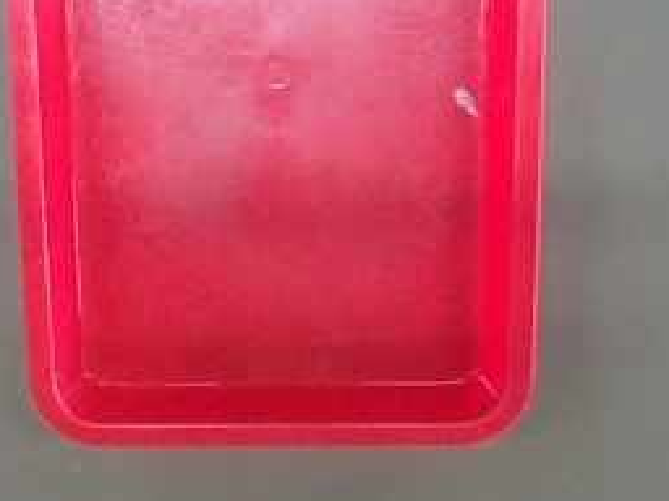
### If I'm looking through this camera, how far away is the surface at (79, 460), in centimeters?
57 centimeters

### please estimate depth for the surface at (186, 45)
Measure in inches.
20 inches

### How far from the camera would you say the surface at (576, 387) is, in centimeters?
57 centimeters

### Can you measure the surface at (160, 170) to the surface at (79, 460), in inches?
7 inches

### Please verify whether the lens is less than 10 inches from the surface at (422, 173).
Nope

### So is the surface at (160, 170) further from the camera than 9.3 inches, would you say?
Yep

